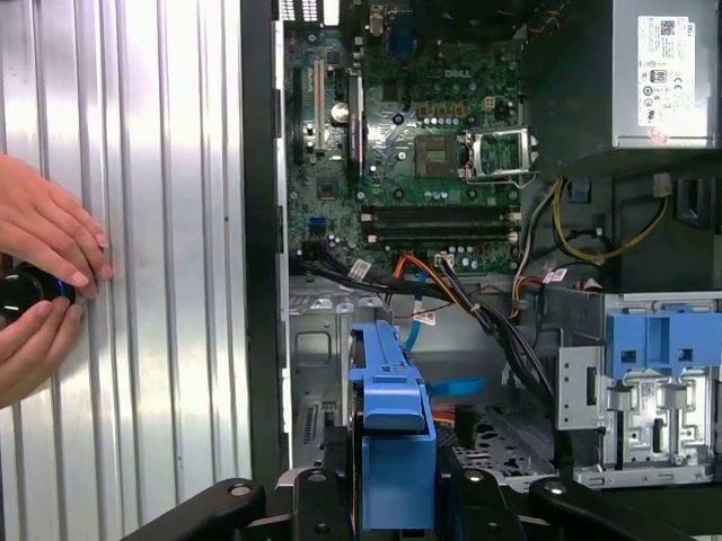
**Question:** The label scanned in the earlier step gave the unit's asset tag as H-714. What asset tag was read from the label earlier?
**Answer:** H-714

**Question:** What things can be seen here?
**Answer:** There is an open computer case with a green circuit board, a power supply, cables and blue plastic parts, plus a ribbed metal surface, a person's hands on a round black object, and a black and blue gripper.

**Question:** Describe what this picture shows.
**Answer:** A robot gripper is over an opened desktop computer with its insides exposed, while a person's hands hold a round black object on a ribbed metal surface at the left.

**Question:** dist the ribbed metal table @ (159, 225) to the surface at (570, 153)? Round it. Write numbers in words.
**Answer:** thirty-nine centimetres

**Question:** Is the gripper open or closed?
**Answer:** It looks closed

